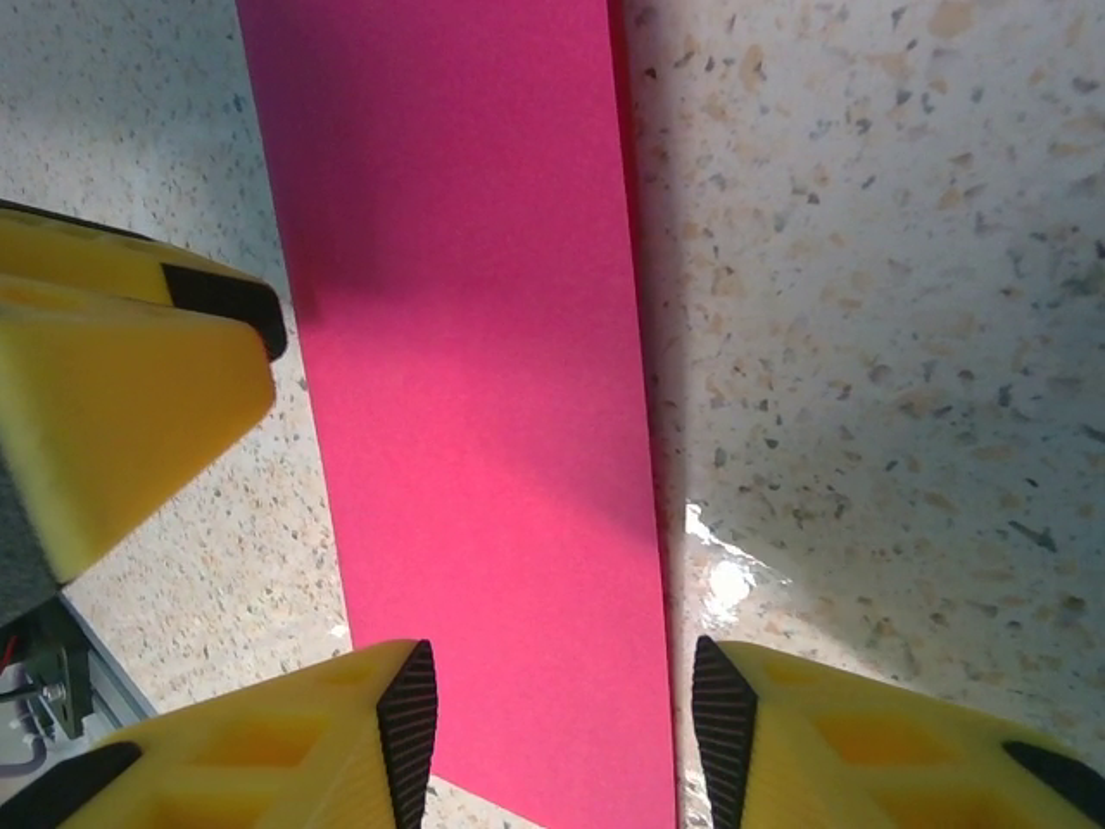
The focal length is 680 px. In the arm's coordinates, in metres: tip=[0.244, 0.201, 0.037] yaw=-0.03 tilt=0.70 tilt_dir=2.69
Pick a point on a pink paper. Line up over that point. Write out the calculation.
Pink paper: pixel (442, 147)
Going straight down, the gripper lands at: (667, 597)
Error right in the picture ≈ -0.045 m
Error up in the picture ≈ 0.079 m
Picture right, in the arm's axes = (cos(yaw), sin(yaw)) = (cos(-0.03), sin(-0.03)) = (1.000, -0.030)
Picture up, in the arm's axes = (-sin(yaw), cos(yaw)) = (0.030, 1.000)
Move = error right * picture right + error up * picture up = -0.045 * (1.000, -0.030) + 0.079 * (0.030, 1.000) = (-0.043, 0.080) m
Target = tip + move = (0.244, 0.201) + (-0.043, 0.080) = (0.201, 0.281) m
Distance to move = sqrt((-0.043)^2 + 0.080^2) = 0.091 m
Lined up before moving (within 0.02 m)? 0.091 >= 0.02, so no
